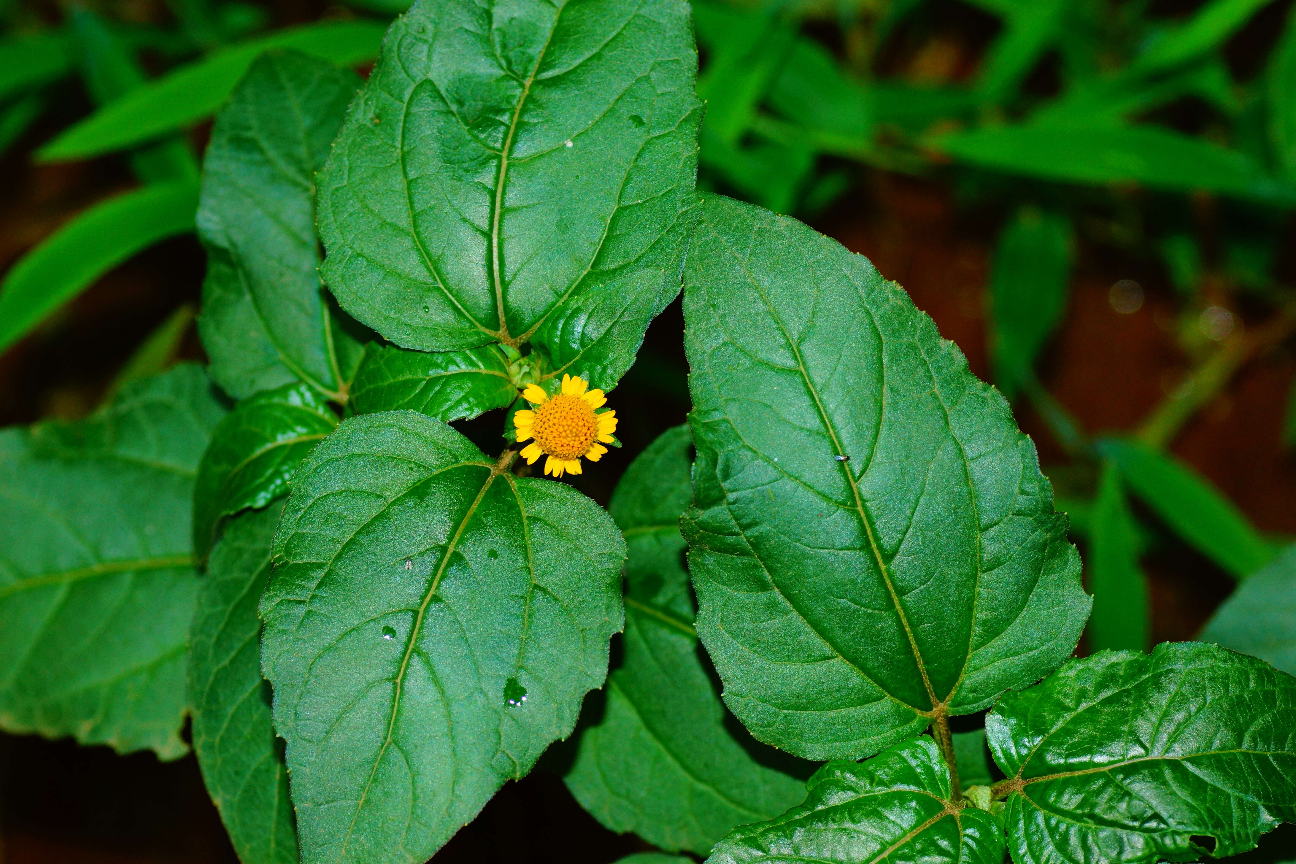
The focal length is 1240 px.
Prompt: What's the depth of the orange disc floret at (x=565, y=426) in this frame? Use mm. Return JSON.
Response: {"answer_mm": 180}

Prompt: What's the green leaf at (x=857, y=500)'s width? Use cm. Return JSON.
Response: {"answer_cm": 5.1}

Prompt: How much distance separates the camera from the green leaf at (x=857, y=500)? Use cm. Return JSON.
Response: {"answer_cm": 17.5}

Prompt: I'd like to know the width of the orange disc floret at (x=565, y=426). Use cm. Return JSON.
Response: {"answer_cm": 1.5}

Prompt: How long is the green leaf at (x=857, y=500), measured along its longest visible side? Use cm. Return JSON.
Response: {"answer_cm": 7.8}

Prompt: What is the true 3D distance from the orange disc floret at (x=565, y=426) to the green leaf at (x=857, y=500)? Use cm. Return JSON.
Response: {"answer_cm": 4.3}

